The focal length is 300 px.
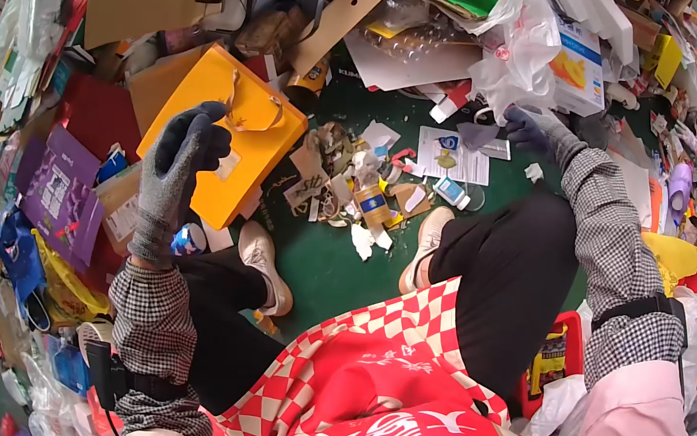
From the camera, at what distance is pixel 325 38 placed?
67.9 cm

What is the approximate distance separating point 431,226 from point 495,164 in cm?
29.0

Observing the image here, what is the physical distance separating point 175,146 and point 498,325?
0.407 meters

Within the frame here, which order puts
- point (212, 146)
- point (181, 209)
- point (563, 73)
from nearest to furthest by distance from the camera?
1. point (181, 209)
2. point (212, 146)
3. point (563, 73)

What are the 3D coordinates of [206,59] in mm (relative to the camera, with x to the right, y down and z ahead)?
(-357, -371, 584)

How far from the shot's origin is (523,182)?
2.511 feet

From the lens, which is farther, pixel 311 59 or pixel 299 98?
pixel 299 98

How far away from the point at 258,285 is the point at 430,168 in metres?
0.525

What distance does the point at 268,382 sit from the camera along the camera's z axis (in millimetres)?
337

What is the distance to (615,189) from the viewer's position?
23.9 centimetres

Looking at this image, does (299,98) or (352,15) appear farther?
(299,98)

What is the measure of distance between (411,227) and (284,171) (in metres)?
0.364

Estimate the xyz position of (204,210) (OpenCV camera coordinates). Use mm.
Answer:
(-354, -16, 664)

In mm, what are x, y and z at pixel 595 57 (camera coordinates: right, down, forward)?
(786, -534, 606)

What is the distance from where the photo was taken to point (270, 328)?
0.710 m

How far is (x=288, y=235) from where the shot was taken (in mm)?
765

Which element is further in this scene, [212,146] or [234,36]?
[234,36]

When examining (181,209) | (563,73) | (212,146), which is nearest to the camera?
(181,209)

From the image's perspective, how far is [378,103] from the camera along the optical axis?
0.807 meters

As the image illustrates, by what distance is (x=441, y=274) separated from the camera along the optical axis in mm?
522

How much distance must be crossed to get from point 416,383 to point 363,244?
0.481 meters

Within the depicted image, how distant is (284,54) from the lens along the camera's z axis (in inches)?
29.07

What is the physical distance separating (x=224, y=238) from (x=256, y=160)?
24.6cm
